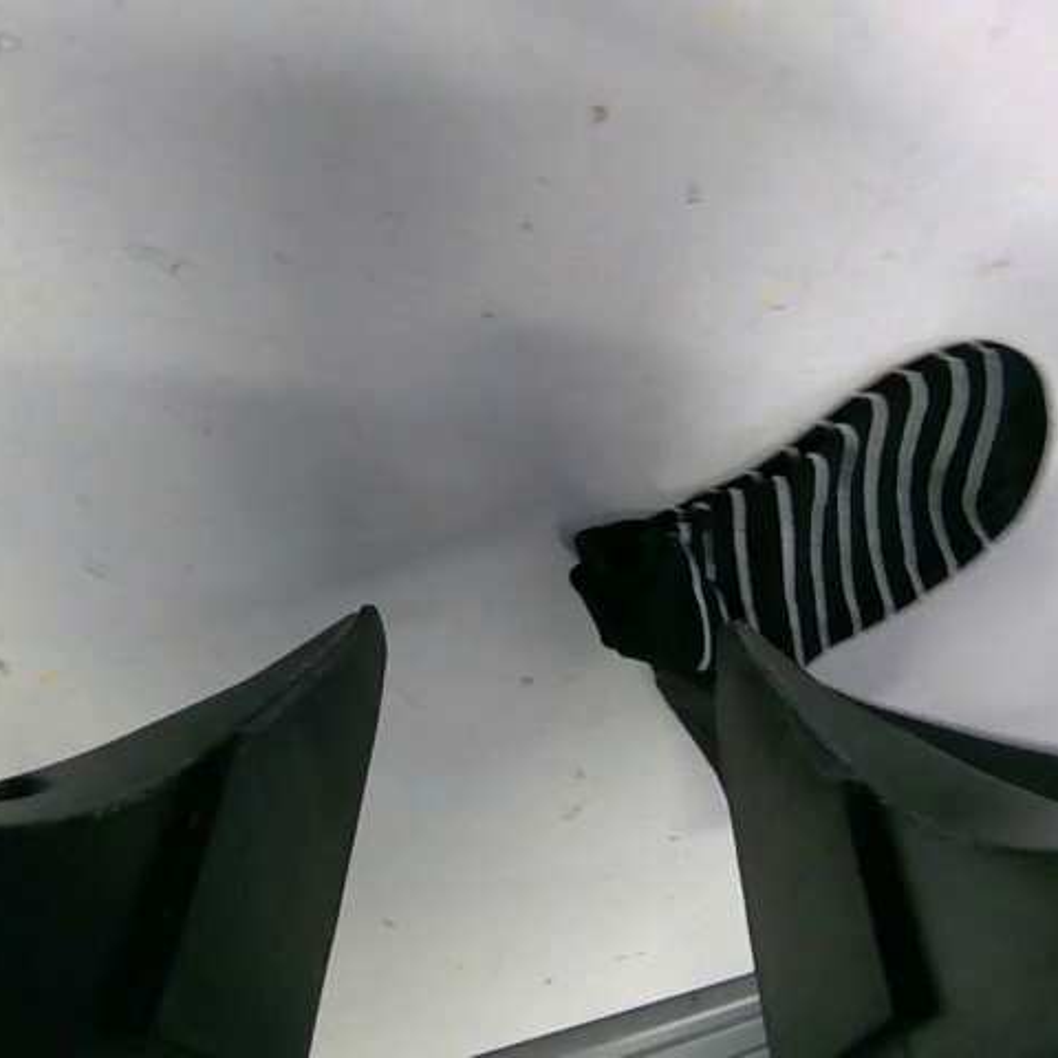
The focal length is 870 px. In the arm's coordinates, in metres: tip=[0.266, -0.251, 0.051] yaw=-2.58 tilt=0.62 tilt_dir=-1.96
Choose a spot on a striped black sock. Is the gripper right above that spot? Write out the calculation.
Striped black sock: at (891, 494)
Where the gripper would land: (454, 528)
Offset right in the image ≈ 0.123 m
Offset up in the image ≈ -0.018 m (measured in the arm's xy plane; from this camera angle, the point appears above the landing spot)
Image right, in the arm's axes = (cos(yaw), sin(yaw)) = (cos(-2.58), sin(-2.58)) = (-0.846, -0.533)
Image up, in the arm's axes = (-sin(yaw), cos(yaw)) = (0.533, -0.846)
Move = offset right × image right + offset up × image up = 0.123 × (-0.846, -0.533) + (-0.018) × (0.533, -0.846) = (-0.114, -0.050) m
Target = tip + move = (0.266, -0.251) + (-0.114, -0.050) = (0.152, -0.301) m
Distance to move = √((-0.114)² + (-0.050)²) = 0.124 m
Lined up (within 0.02 m)? 0.124 ≥ 0.02, so no
